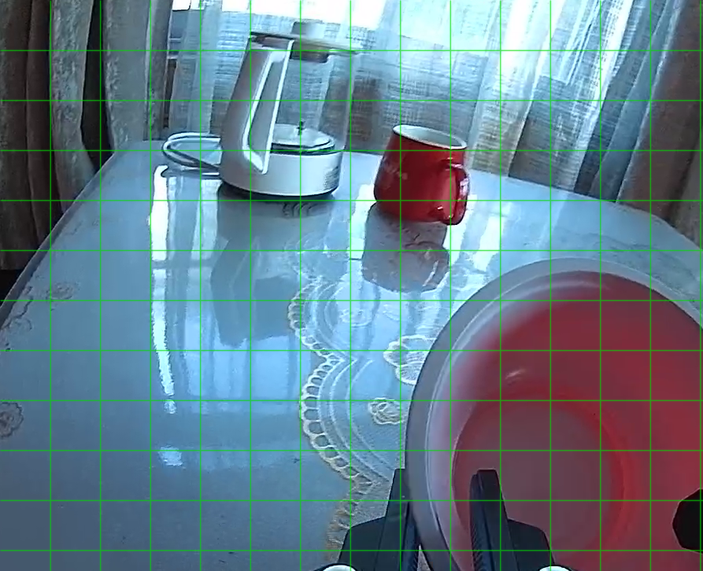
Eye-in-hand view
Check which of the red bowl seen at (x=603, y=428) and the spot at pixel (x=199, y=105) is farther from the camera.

I think the spot at pixel (x=199, y=105).

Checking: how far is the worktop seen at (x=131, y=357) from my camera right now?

I'd say 25.7 centimeters.

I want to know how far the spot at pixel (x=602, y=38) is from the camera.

The camera is 86.5 centimeters from the spot at pixel (x=602, y=38).

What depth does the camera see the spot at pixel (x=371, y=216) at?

49.1 centimeters or so.

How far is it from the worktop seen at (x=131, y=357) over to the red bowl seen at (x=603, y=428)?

Straight line: 24.4 centimeters.

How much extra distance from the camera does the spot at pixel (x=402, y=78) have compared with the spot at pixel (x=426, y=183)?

The spot at pixel (x=402, y=78) is 45.6 centimeters farther back.

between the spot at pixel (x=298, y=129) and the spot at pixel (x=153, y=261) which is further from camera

Looks like the spot at pixel (x=298, y=129).

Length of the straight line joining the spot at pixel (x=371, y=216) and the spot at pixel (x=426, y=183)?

approx 6.6 centimeters

